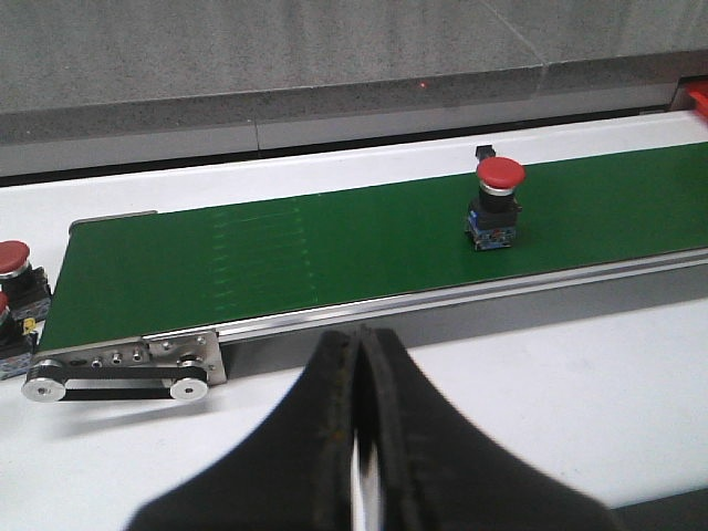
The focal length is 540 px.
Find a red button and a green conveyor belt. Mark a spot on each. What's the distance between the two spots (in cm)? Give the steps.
Red button: at (500, 172), depth: about 42.7 cm
Green conveyor belt: at (153, 273), depth: about 45.4 cm
Offset in the image plane: about 29.4 cm
Depth offset = 45.4 - 42.7 = 2.7 cm
Distance = sqrt(offset in the image plane^2 + depth offset^2) = sqrt(29.4^2 + 2.7^2) = 29.5 cm
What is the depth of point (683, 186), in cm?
52.6
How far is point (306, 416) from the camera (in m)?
0.082
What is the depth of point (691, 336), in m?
0.479
